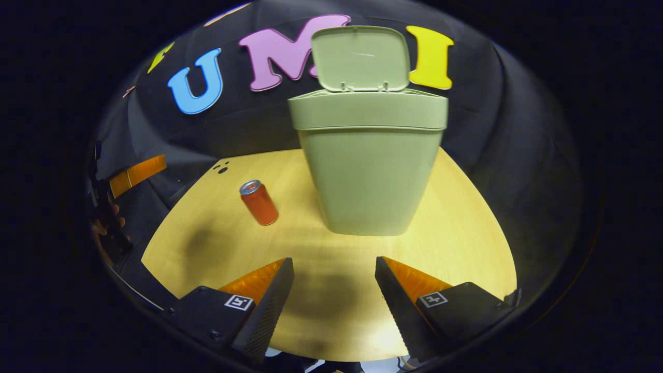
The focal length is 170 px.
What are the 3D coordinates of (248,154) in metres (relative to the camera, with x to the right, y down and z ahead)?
(-0.423, -0.213, 0.756)

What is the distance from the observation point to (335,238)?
0.328 m

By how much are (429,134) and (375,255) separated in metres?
0.245

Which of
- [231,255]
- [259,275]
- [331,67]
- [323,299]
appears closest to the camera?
[259,275]

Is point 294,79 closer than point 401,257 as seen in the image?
No

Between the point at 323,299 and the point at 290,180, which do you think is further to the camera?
the point at 290,180

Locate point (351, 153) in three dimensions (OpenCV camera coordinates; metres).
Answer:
(0.024, -0.051, 0.191)

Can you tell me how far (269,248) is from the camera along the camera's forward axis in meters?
0.321

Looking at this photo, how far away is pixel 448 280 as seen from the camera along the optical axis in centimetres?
20.2

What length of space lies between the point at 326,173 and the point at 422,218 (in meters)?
0.257

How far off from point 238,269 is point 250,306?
293 millimetres

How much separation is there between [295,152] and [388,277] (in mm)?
693

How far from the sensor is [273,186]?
518 millimetres

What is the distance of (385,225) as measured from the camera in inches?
11.25

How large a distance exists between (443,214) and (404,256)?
161 millimetres

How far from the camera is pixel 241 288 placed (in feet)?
0.273

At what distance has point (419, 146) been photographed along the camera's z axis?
0.545 feet

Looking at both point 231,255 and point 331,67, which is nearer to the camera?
point 331,67

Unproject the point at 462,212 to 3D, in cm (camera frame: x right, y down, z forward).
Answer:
(32.6, 5.8, 31.8)

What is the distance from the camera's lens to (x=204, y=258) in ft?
0.987

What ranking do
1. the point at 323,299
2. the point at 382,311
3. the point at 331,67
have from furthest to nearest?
the point at 331,67 > the point at 323,299 > the point at 382,311

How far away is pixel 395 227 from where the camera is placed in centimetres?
28.7

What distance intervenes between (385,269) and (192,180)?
1.109 meters
